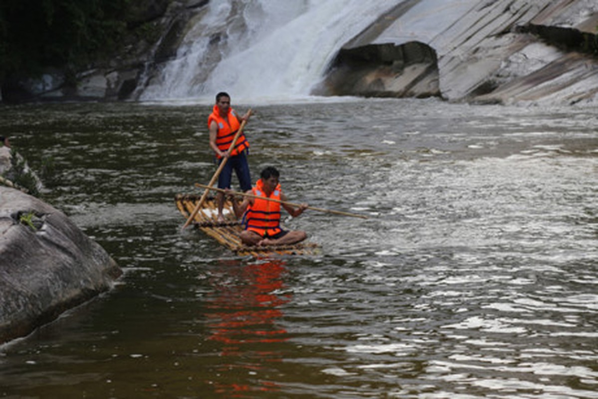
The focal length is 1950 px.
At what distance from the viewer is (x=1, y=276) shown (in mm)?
13875

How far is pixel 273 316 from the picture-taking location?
1454 centimetres

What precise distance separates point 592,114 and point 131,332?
28.9 meters

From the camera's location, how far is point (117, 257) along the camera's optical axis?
19.3 metres

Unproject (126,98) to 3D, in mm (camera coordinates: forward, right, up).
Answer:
(67687, -5975, 3524)

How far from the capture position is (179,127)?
149 feet

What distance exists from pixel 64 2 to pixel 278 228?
45.3 m

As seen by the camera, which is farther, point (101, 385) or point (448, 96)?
point (448, 96)

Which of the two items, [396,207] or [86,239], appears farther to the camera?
[396,207]

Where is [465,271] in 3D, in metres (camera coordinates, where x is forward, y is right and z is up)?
(17.05, 1.46, -0.63)

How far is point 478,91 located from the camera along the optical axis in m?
51.2

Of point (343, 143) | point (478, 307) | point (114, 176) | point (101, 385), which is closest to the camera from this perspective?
point (101, 385)

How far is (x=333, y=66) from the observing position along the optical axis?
196ft

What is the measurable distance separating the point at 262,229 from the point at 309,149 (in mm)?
15763

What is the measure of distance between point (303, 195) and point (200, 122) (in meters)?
21.2

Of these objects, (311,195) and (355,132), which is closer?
(311,195)

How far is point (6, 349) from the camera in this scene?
13086 mm

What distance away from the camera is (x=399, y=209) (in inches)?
928

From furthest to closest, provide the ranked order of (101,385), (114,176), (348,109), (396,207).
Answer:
1. (348,109)
2. (114,176)
3. (396,207)
4. (101,385)

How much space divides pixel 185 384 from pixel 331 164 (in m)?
20.3

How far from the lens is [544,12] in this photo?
172 ft

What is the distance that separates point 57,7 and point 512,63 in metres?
20.3

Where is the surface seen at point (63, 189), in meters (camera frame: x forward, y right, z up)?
(28.37, -3.43, 0.14)
